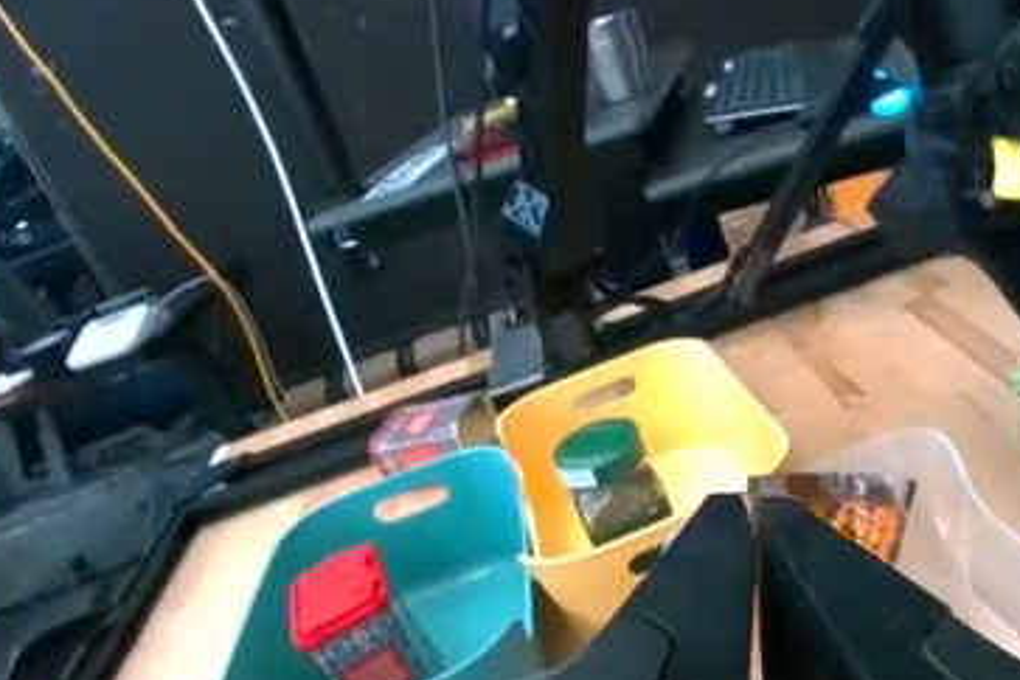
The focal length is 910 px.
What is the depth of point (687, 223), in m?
1.095
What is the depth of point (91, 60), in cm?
261.0
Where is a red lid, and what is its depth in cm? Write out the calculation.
Position in the image: (338, 597)
Opposite edges: (290, 620), (380, 569)
Size in the image = sqrt((380 - 290)^2 + (620 - 569)^2) = 103 px
True size: about 4.8 cm
Distance = focal length * true size / size in the image = 910 * 4.8 / 103 = 42.4 cm
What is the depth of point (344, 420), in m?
0.853
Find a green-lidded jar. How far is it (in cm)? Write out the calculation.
Position in the image: (599, 453)
Opposite edges: (586, 425), (631, 528)
Size in the image = sqrt((631 - 586)^2 + (528 - 425)^2) = 112 px
True size: about 5.5 cm
Distance = focal length * true size / size in the image = 910 * 5.5 / 112 = 44.7 cm
